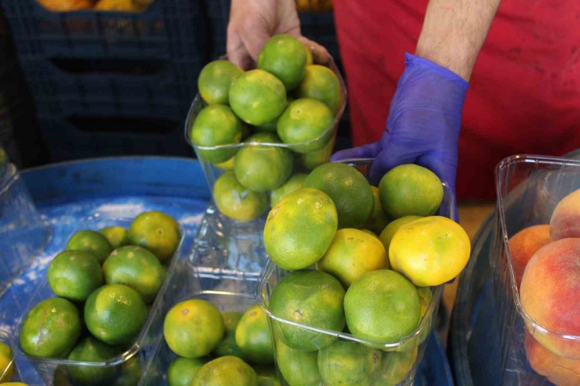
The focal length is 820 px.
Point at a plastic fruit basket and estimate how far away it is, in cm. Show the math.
Position in the image: (234, 148)
Opposite edges: (194, 149), (339, 119)
Size in the image = sqrt((339 - 194)^2 + (149 - 119)^2) = 148 px
Actual size ≈ 14.1 cm
Depth = focal length * actual size / size in the image = 820 * 14.1 / 148 = 78.1 cm
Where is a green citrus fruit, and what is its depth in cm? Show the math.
Position in the image: (300, 228)
Opposite edges: (278, 264), (322, 192)
Size in the image = sqrt((322 - 278)^2 + (264 - 192)^2) = 84 px
Actual size ≈ 6.0 cm
Depth = focal length * actual size / size in the image = 820 * 6.0 / 84 = 58.6 cm
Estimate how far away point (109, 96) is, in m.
1.30
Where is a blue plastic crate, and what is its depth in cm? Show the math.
Position in the image: (113, 88)
Opposite edges: (29, 87), (196, 88)
Size in the image = sqrt((196 - 29)^2 + (88 - 87)^2) = 167 px
Actual size ≈ 26.6 cm
Depth = focal length * actual size / size in the image = 820 * 26.6 / 167 = 130.6 cm
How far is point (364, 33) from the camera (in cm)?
98.3
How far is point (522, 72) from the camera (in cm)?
87.8
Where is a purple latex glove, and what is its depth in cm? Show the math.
Position in the image: (419, 123)
Opposite edges: (377, 182), (449, 70)
Size in the image = sqrt((449 - 377)^2 + (182 - 70)^2) = 133 px
Actual size ≈ 12.1 cm
Depth = focal length * actual size / size in the image = 820 * 12.1 / 133 = 74.6 cm
